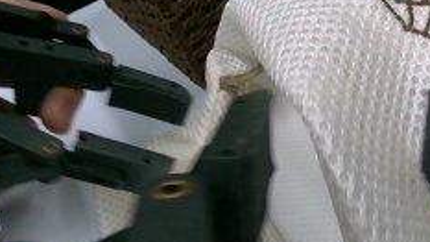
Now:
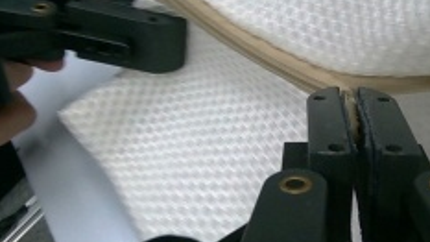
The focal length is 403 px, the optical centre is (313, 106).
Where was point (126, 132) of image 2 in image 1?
hidden
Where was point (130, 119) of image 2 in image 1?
hidden
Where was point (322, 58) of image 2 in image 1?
hidden
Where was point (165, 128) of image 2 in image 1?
hidden
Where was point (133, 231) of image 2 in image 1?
out of view
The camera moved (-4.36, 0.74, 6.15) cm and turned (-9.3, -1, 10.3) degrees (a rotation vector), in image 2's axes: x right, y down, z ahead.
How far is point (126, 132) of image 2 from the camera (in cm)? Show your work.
Match in image 1: hidden, so can't triangulate
Estimated depth ≈ 16.1 cm
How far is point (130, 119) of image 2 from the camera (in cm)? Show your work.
Match in image 1: hidden, so can't triangulate
Estimated depth ≈ 16.3 cm
